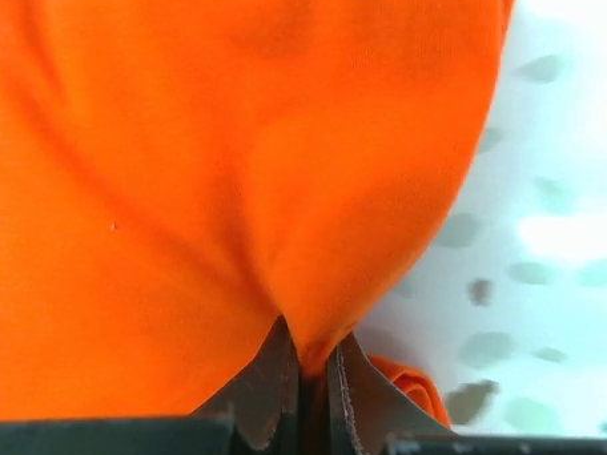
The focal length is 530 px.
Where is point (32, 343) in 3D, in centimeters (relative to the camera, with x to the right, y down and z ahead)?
(-9.1, 3.9, 17.5)

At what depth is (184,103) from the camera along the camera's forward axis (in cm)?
14.3

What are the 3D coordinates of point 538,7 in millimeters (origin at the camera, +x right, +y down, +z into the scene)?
(53, -50, 120)

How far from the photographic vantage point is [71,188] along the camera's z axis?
0.519 feet

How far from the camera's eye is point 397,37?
0.402 feet

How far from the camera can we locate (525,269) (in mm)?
140

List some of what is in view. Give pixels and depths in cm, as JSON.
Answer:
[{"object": "orange t-shirt", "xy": [149, 140], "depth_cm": 14.7}]

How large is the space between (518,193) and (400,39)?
0.049 m

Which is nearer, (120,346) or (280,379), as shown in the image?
(280,379)

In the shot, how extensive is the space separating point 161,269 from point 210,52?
0.063 m

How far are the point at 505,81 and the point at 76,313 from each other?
0.143m

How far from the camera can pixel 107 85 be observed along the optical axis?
146 mm

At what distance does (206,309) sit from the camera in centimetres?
15.7

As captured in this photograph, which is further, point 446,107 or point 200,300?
point 200,300

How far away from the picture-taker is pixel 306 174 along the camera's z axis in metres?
0.131

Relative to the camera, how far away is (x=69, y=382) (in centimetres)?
17.6

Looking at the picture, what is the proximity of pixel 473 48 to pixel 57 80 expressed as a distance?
0.111 meters

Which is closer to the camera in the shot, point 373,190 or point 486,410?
point 373,190
